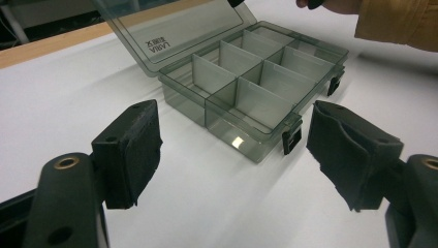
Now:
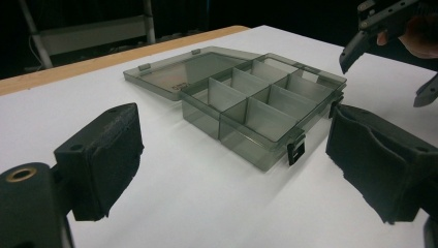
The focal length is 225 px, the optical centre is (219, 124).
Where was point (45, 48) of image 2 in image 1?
[17, 20]
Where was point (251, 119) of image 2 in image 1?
[242, 101]
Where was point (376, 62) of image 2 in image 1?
hidden
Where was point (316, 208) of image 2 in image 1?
[314, 202]
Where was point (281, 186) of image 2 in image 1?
[275, 179]
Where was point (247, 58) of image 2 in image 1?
[237, 27]
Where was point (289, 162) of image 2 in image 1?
[284, 151]
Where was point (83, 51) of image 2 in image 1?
[61, 22]
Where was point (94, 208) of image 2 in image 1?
on the gripper
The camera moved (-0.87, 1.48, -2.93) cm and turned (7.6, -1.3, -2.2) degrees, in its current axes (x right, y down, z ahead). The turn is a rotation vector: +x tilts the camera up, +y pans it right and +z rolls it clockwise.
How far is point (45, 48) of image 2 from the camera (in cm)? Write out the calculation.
In image 1: (17, 20)
Lens distortion: small
Corrected for the turn = (17, 20) rotated by (-7.6, 1.3, 2.2) degrees = (39, 49)
Parallax in x = 39 - 45 = -6 px, too small to triangulate
Depth ≈ 139.4 cm
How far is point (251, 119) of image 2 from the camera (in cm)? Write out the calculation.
In image 1: (242, 101)
Lens distortion: small
Corrected for the turn = (242, 101) rotated by (-7.6, 1.3, 2.2) degrees = (247, 132)
Parallax in y = 132 - 119 = 13 px
Pixels from centre = 132 - 124 = 8 px
Depth = (focal length · move down - pixels from centre · move ahead) / parallax = (225 · 1.48 - 8 · (-2.93)) / 13 = (333 - (-23.44)) / 13 = 356.44 / 13 = 27.4 cm
